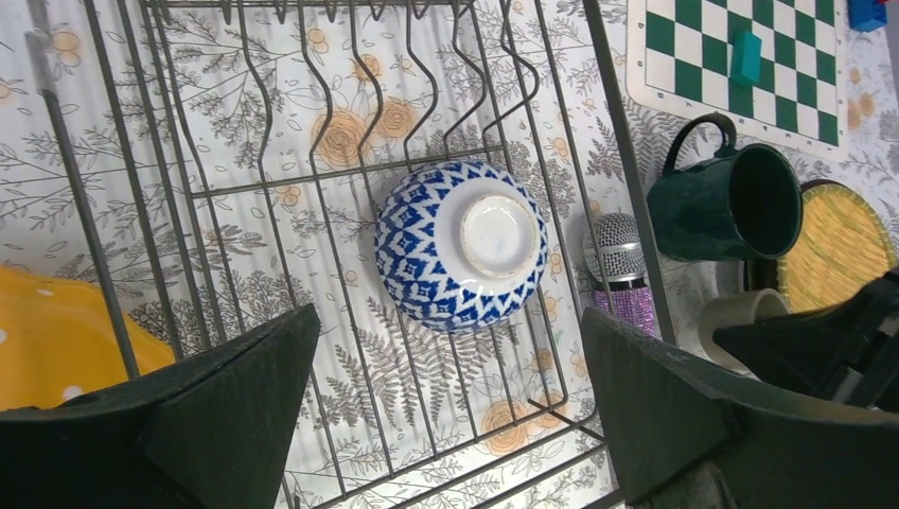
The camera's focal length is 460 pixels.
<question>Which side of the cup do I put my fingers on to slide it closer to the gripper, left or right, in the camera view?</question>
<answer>right</answer>
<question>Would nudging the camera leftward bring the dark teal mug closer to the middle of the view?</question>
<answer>no</answer>
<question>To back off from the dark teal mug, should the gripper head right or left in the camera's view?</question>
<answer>left</answer>
